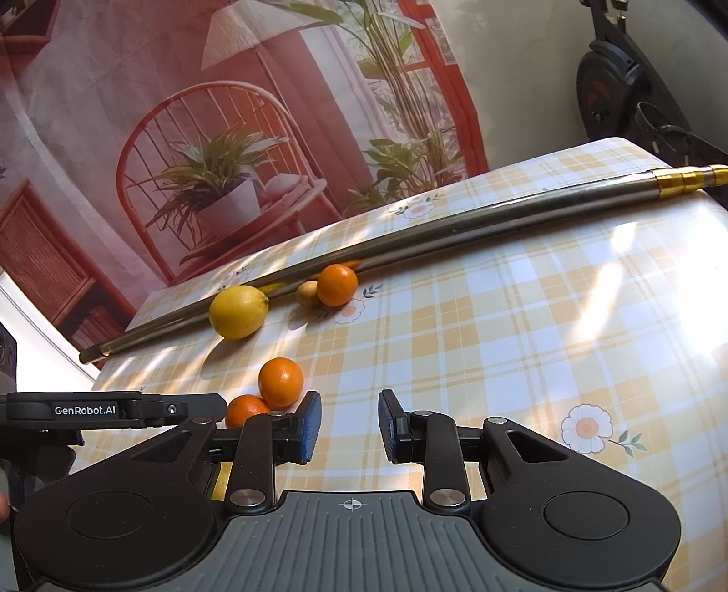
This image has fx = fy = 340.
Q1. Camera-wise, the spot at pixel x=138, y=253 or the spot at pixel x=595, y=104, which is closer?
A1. the spot at pixel x=138, y=253

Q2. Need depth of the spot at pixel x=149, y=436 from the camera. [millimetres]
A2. 303 millimetres

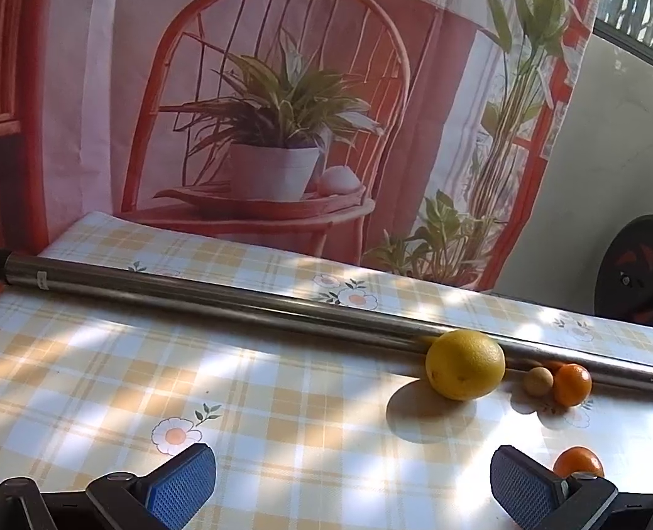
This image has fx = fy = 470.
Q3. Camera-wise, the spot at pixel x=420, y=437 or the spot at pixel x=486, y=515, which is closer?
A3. the spot at pixel x=486, y=515

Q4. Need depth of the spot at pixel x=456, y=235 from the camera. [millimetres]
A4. 946 millimetres

